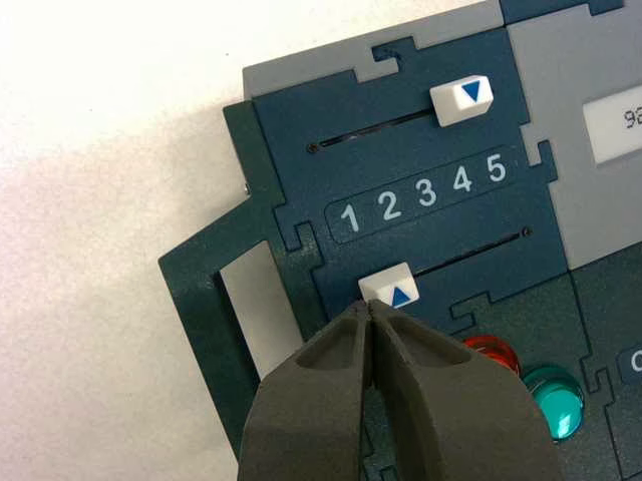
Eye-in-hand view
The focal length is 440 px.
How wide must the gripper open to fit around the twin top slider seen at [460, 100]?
1.4 cm.
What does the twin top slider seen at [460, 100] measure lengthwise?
2.0 cm.
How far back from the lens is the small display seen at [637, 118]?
18.1 cm.
